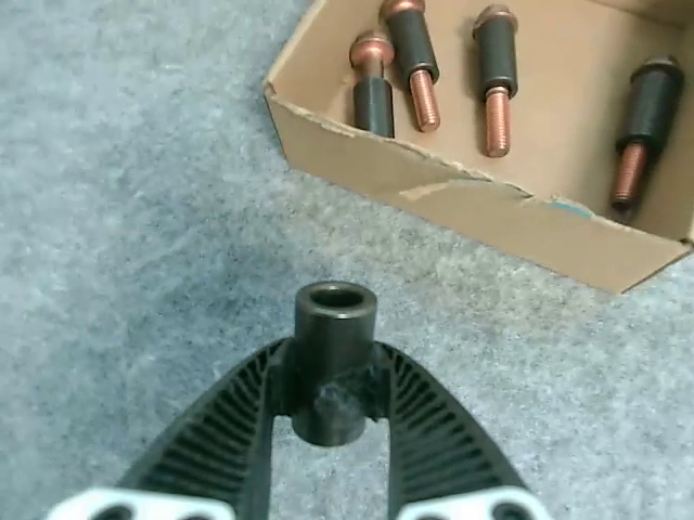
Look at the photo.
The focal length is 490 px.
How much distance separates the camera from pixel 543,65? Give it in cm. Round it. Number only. 24
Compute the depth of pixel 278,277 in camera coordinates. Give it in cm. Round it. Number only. 21
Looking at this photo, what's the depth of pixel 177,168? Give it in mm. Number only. 227
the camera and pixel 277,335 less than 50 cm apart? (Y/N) Y.
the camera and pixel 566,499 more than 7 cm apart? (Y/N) Y.
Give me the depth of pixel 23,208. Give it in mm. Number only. 221
